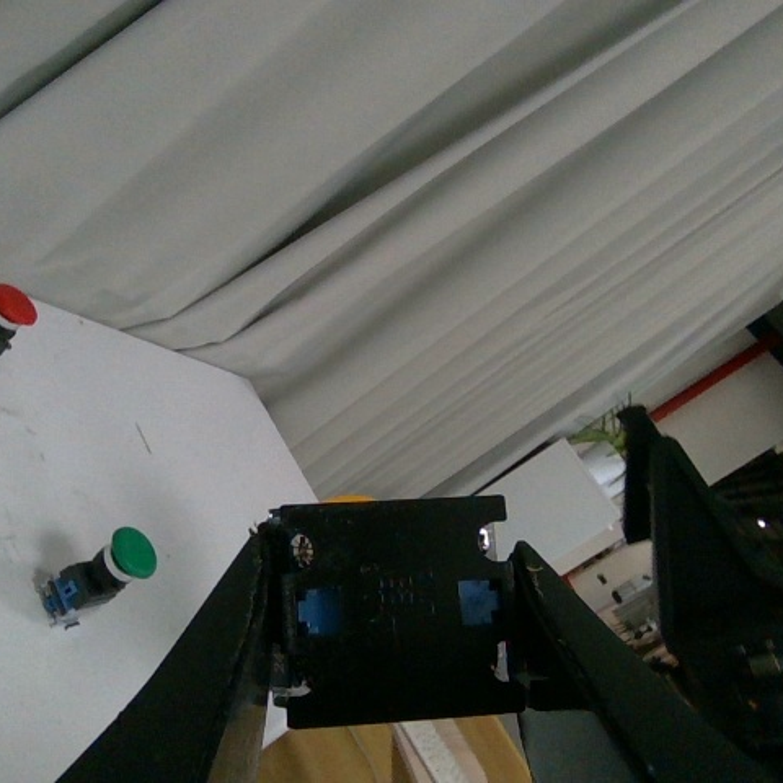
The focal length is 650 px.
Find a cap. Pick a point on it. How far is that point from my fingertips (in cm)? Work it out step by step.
Where the fingertips would meet: pixel (378, 538), depth ≈ 10.2 cm
Cap: pixel (134, 555), depth ≈ 44.5 cm
Ahead = object depth - fingertip depth = 44.5 - 10.2 = 34.3 cm
Right of the fingertips ≈ -13.7 cm
Down from the fingertips ≈ 8.4 cm
Total distance = sqrt(ahead^2 + right^2 + down^2) = sqrt(34.3^2 + (-13.7)^2 + 8.4^2) = 37.9 cm
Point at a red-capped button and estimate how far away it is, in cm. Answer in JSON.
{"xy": [12, 300], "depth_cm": 48.7}
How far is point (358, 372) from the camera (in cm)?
108.8
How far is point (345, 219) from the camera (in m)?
0.753
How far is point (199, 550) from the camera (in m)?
0.659
